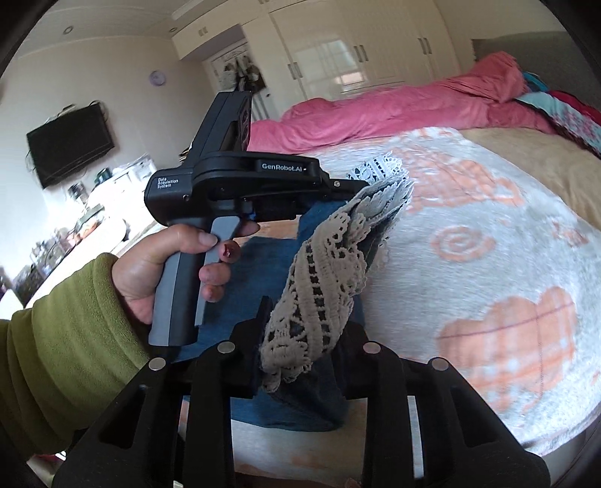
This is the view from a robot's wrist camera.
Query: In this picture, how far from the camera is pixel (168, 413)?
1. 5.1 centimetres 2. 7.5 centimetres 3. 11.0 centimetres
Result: 1. 5.1 centimetres
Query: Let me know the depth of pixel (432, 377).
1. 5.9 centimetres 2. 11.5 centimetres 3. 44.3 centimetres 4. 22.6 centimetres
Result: 1. 5.9 centimetres
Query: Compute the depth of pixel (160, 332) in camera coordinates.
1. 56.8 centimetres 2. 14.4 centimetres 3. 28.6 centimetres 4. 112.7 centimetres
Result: 2. 14.4 centimetres
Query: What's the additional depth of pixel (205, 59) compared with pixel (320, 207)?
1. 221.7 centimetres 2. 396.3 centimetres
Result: 1. 221.7 centimetres
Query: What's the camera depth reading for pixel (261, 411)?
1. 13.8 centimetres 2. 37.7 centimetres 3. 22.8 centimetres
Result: 1. 13.8 centimetres
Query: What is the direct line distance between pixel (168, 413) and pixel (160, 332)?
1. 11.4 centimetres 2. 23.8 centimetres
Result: 1. 11.4 centimetres
